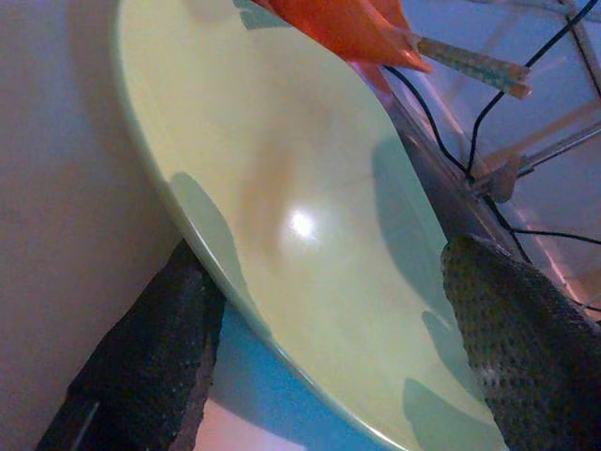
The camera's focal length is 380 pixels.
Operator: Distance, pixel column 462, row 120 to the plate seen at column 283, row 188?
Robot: Just about 0.466 m.
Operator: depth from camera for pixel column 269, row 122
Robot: Depth: 0.157 m.
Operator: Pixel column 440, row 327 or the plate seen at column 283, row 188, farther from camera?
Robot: Pixel column 440, row 327 is more distant.
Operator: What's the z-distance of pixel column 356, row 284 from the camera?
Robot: Estimated at 0.155 m.
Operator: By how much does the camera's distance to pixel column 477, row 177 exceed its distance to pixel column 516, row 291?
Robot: Depth difference is 0.486 m.
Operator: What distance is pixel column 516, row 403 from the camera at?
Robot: I'd estimate 0.068 m.
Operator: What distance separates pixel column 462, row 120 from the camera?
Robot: Estimated at 0.522 m.
